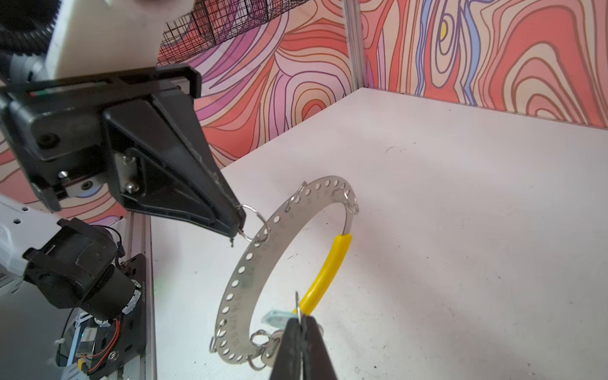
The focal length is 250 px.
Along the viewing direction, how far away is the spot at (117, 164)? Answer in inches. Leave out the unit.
5.0
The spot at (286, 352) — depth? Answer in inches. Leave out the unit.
2.9
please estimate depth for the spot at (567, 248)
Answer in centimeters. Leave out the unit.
27.8
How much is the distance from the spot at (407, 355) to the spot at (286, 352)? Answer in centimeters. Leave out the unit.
22.9
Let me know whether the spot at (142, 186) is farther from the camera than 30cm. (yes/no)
no
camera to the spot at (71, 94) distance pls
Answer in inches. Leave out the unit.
4.2
